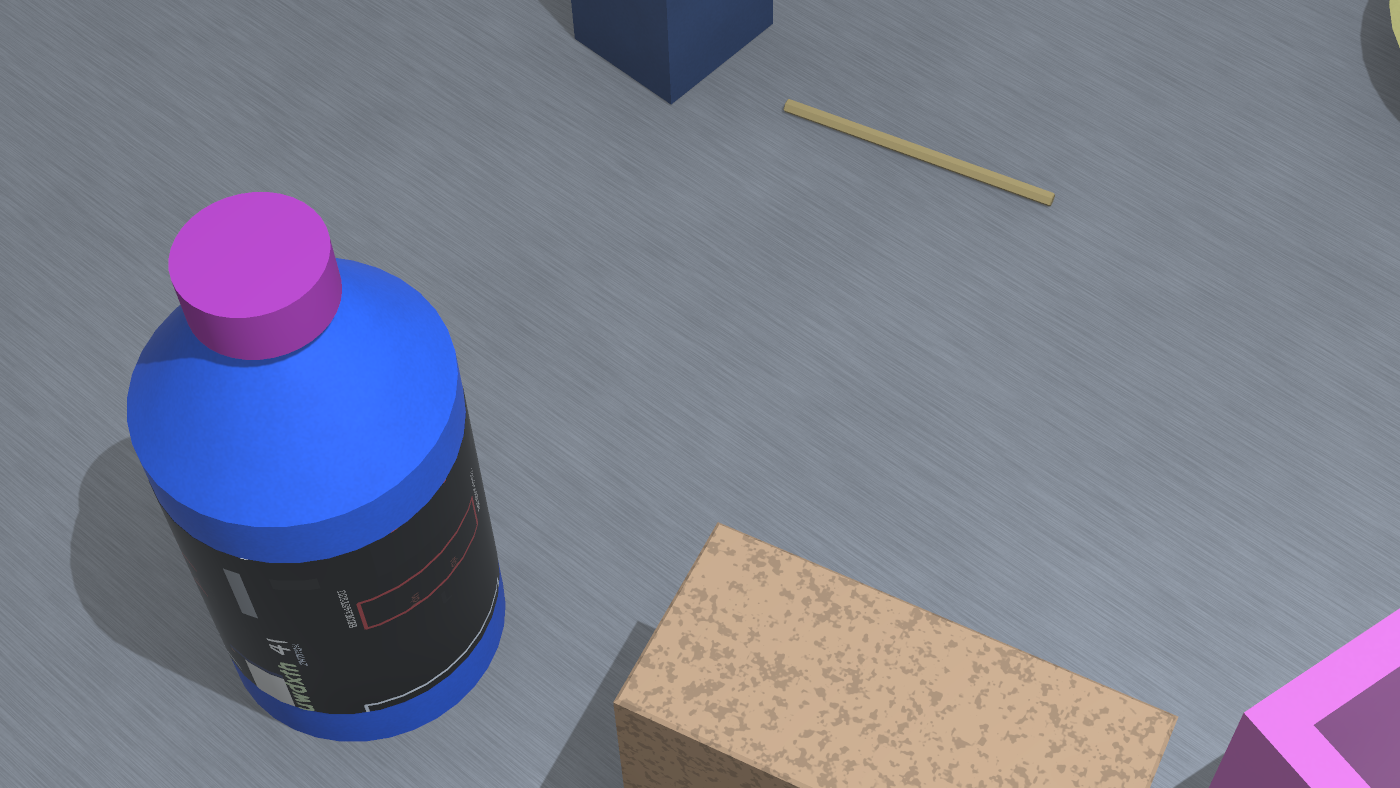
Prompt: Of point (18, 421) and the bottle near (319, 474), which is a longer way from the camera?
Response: Point (18, 421)

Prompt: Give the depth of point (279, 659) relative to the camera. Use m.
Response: 0.435 m

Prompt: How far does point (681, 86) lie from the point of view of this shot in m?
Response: 0.577 m

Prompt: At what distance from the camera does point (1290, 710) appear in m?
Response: 0.281 m

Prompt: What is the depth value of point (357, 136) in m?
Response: 0.575 m

